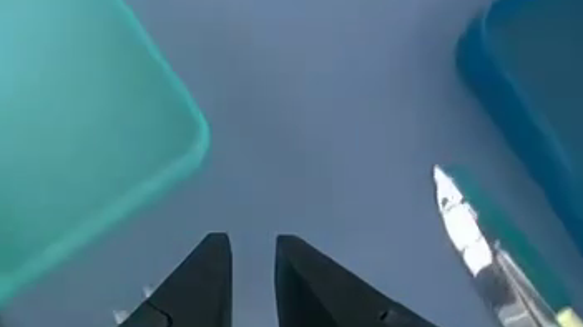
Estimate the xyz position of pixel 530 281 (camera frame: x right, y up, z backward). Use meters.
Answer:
(0.135, -0.068, -0.335)

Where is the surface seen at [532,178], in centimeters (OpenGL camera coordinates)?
(13.5, -0.9, -33.2)

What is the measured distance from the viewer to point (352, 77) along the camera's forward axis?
0.326 m

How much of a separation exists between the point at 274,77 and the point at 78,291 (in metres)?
0.179

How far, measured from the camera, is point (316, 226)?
0.327 meters

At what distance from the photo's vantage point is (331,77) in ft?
1.067

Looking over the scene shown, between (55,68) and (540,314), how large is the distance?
0.321 meters

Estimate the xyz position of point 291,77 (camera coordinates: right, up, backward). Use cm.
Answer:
(-0.1, 5.1, -32.3)

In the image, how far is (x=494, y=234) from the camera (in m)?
0.333

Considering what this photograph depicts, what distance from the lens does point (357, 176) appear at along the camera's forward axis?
0.328 m

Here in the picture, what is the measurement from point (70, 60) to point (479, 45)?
23.4 centimetres

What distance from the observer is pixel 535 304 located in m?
0.334

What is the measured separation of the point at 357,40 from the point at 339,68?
0.019 metres

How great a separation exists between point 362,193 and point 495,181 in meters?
0.076

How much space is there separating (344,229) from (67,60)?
7.76 inches

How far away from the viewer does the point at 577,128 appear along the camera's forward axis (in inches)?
13.08

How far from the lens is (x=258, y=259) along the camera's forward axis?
32.6 cm

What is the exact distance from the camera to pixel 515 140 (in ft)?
1.069
